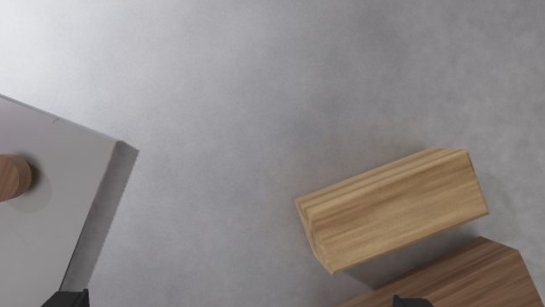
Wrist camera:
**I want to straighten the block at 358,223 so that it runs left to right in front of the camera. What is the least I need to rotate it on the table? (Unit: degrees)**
20 deg

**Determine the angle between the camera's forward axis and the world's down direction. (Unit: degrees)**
7 deg

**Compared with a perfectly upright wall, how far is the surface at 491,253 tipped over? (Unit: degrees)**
0 deg

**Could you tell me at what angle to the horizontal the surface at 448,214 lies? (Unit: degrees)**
0 deg

